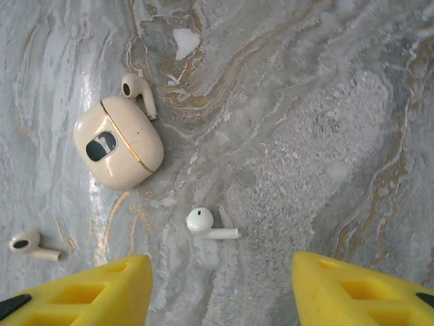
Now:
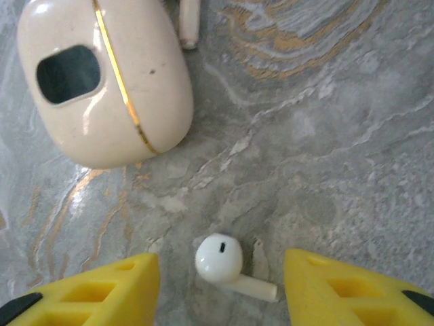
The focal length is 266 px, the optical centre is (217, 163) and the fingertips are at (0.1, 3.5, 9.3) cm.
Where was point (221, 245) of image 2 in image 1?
[198, 212]
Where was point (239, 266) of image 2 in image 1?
[211, 221]
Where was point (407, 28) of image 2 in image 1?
[254, 77]
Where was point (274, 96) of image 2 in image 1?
[203, 127]
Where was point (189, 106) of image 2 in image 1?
[160, 144]
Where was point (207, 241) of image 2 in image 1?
[190, 213]
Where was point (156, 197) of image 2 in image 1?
[158, 200]
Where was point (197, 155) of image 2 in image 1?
[173, 170]
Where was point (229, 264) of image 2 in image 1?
[205, 221]
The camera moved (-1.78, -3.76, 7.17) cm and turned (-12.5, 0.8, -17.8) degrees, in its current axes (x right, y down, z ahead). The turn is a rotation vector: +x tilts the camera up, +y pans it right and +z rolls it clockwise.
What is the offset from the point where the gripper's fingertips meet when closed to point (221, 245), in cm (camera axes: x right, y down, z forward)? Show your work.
Same point in image 1: (198, 212)
Lens distortion: small
Corrected for the turn = (198, 212) rotated by (12.5, -0.8, 17.8) degrees = (190, 146)
Shift in y = 146 - 245 = -99 px
Pixels from centre = 146 - 163 = -17 px
Depth = (focal length * move down - pixels from centre * move ahead) / shift = (266 * (-3.76) - (-17) * 7.17) / (-99) = (-1000.16 - (-121.89)) / (-99) = -878.27 / (-99) = 8.9 cm
Right of the camera = (x - centre x) * depth / focal length = (221 - 217) * 8.9 / 266 = 0.1 cm
Down from the camera = (y - centre y) * depth / focal length = (245 - 163) * 8.9 / 266 = 2.7 cm
From the fingertips = (right, down, depth) - fingertips = (0.1, 2.7, 8.9) - (0.1, 3.5, 9.3) = (0.0, -0.8, -0.4) cm
Between the fingers? yes
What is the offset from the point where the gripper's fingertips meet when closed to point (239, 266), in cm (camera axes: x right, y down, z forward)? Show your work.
Same point in image 1: (211, 221)
Lens distortion: small
Corrected for the turn = (211, 221) rotated by (12.5, -0.8, 17.8) degrees = (199, 158)
Shift in y = 158 - 266 = -108 px
Pixels from centre = 158 - 163 = -5 px
Depth = (focal length * move down - pixels from centre * move ahead) / shift = (266 * (-3.76) - (-5) * 7.17) / (-108) = (-1000.16 - (-35.85)) / (-108) = -964.31 / (-108) = 8.9 cm
Right of the camera = (x - centre x) * depth / focal length = (239 - 217) * 8.9 / 266 = 0.7 cm
Down from the camera = (y - centre y) * depth / focal length = (266 - 163) * 8.9 / 266 = 3.4 cm
From the fingertips = (right, down, depth) - fingertips = (0.7, 3.4, 8.9) - (0.1, 3.5, 9.3) = (0.6, -0.1, -0.4) cm
Between the fingers? yes
